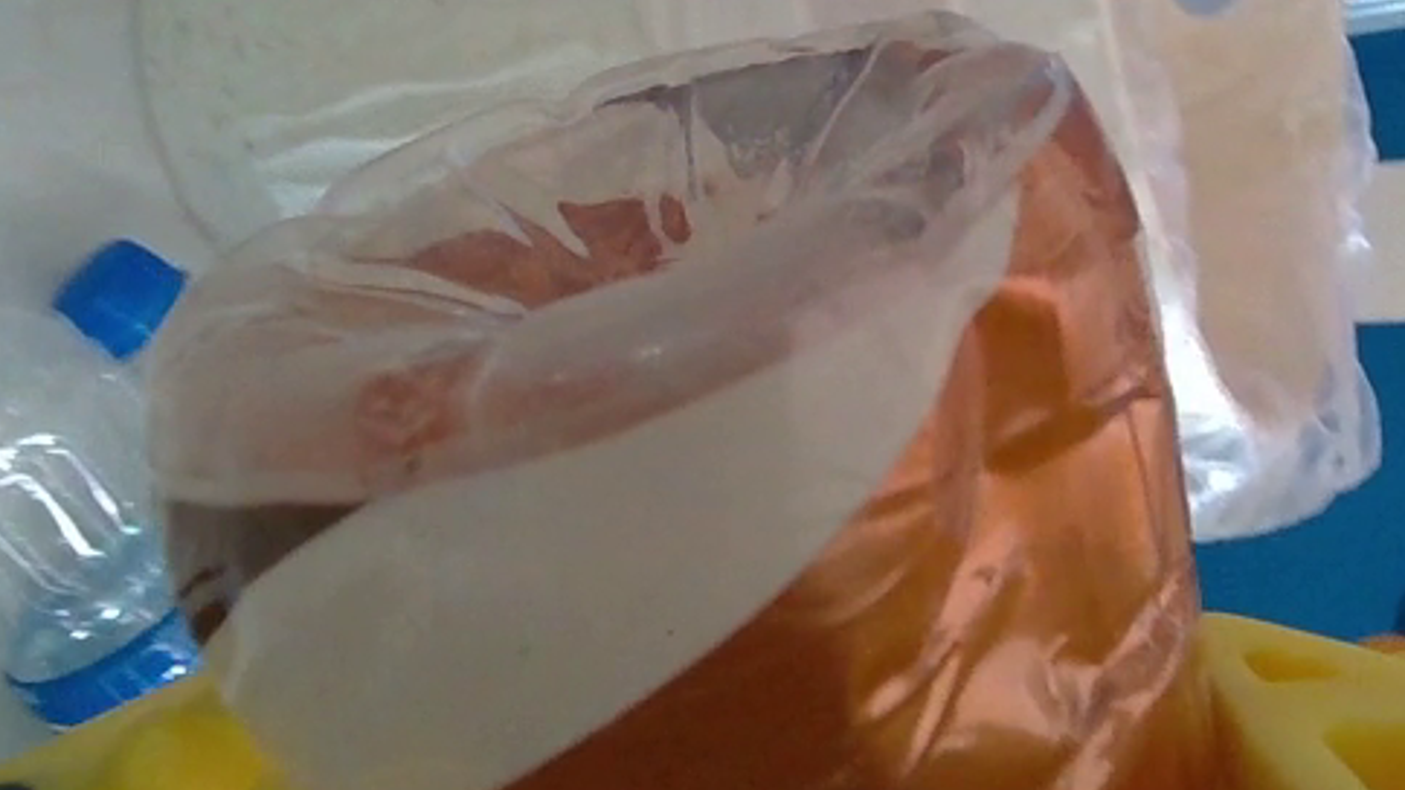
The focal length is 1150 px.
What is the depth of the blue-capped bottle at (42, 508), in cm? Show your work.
Actual span ~ 10.0 cm
Endpoints: (37, 308), (49, 721)
Span in the image = sqrt((49 - 37)**2 + (721 - 308)**2) = 413 px
Depth = focal length * actual span / span in the image = 1150 * 10.0 / 413 = 27.8 cm
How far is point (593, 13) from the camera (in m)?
0.22
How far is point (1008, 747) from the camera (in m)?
0.06
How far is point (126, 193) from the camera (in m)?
0.33
